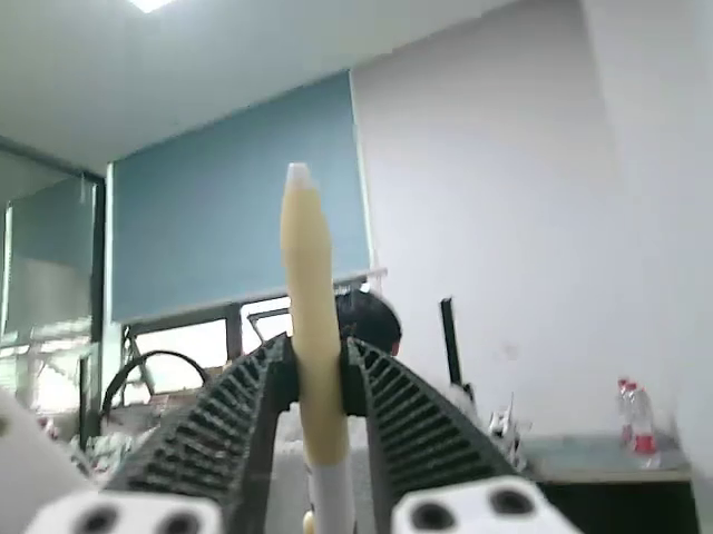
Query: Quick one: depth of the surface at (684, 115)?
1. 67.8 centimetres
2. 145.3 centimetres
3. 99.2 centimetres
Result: 2.
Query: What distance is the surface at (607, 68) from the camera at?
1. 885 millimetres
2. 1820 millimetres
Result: 2.
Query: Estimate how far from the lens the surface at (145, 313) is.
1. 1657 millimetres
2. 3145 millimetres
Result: 2.
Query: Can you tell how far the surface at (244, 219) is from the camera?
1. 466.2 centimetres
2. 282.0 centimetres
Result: 2.
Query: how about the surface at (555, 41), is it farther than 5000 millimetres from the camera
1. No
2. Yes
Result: 1.
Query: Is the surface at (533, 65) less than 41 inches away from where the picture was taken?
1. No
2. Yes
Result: 1.
